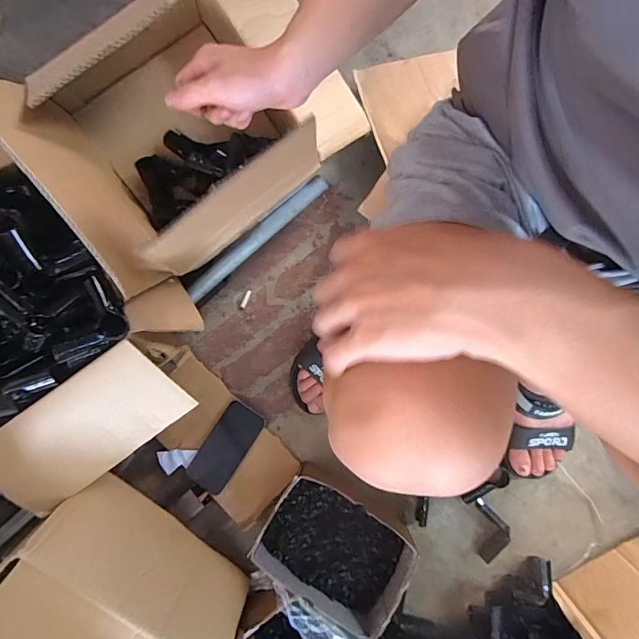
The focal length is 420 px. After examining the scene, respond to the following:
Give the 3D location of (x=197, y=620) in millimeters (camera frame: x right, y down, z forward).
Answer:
(-164, 405, 559)

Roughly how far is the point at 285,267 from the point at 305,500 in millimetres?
386

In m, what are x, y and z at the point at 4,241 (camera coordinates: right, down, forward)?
(-0.365, -0.090, 0.482)

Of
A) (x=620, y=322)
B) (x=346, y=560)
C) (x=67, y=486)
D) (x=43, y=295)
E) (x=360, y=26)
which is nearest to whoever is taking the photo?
(x=620, y=322)

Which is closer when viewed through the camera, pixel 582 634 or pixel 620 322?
pixel 620 322

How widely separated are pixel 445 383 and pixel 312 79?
315 mm

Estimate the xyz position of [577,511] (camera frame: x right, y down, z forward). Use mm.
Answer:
(414, 309, 669)

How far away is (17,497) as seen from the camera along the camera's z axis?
52.7 centimetres

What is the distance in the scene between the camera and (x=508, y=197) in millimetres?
383

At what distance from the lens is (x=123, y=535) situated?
584mm

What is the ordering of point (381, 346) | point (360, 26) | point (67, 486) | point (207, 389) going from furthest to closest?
point (207, 389), point (67, 486), point (360, 26), point (381, 346)

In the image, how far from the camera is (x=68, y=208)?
0.477 m

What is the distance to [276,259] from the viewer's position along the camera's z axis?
751 mm

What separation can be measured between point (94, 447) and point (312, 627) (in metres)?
0.376

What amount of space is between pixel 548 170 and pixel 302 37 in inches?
9.41

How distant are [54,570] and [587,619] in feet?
2.349

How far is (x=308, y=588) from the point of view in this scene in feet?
1.977

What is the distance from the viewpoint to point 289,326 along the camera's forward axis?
0.726 metres

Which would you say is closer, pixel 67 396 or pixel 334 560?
pixel 67 396

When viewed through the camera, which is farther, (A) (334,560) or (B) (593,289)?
(A) (334,560)

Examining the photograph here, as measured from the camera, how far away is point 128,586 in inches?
21.46

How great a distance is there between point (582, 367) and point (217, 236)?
513mm

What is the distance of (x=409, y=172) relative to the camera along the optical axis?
1.331 feet
